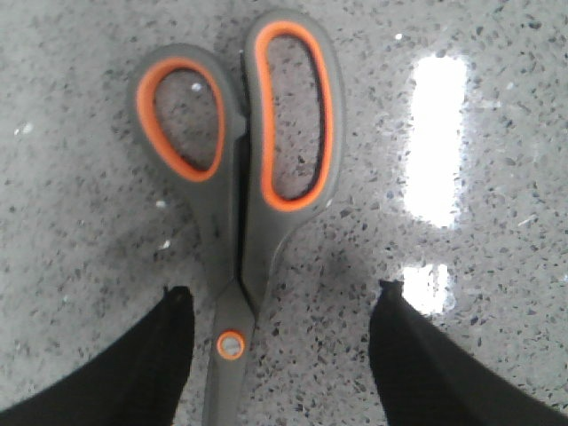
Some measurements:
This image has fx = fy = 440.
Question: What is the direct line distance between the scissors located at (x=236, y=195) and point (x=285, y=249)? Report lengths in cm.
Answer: It's about 3.0 centimeters.

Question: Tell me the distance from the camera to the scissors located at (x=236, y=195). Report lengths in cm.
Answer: The scissors located at (x=236, y=195) sit about 16.2 centimeters away.

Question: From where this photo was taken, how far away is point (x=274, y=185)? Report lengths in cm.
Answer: 17.0 centimeters from the camera.

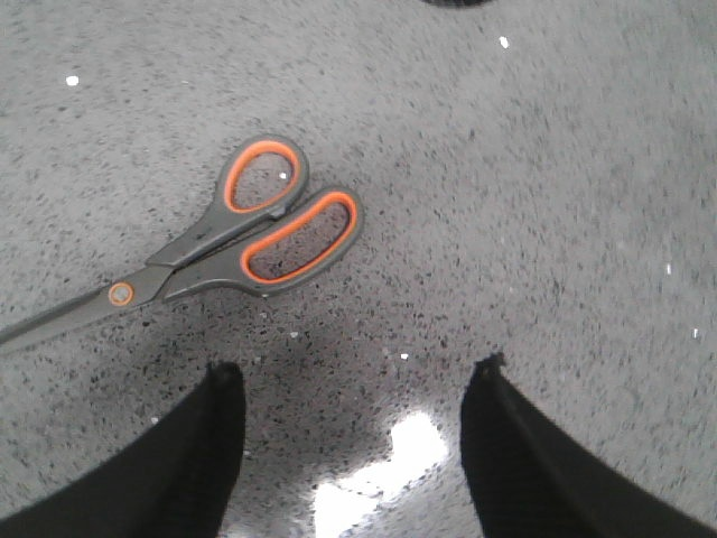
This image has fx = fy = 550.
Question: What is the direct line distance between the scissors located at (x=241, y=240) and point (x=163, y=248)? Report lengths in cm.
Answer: It's about 3.8 centimeters.

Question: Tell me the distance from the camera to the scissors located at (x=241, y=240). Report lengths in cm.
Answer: The scissors located at (x=241, y=240) sit about 27.8 centimeters away.

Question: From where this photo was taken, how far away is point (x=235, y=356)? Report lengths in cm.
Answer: 26.6 centimeters from the camera.

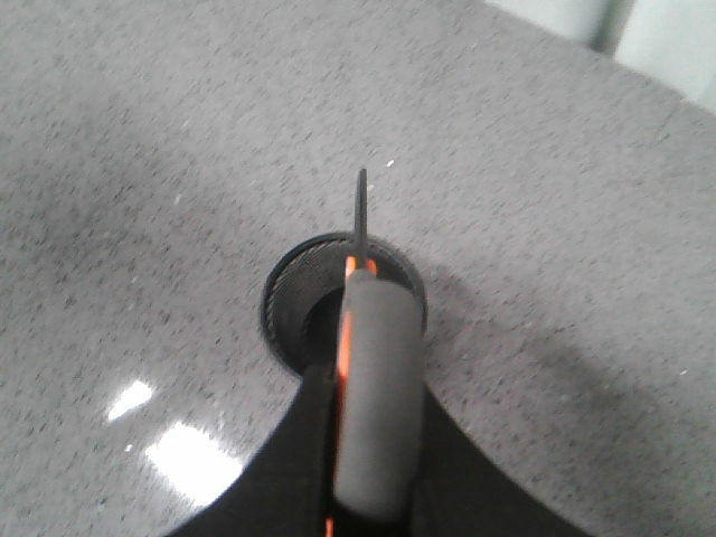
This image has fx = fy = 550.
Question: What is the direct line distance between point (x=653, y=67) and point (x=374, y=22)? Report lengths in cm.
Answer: It's about 22.9 centimeters.

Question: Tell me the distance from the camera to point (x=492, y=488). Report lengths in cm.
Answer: Point (x=492, y=488) sits about 7.0 centimeters away.

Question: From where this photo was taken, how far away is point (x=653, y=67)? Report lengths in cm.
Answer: 43.6 centimeters from the camera.

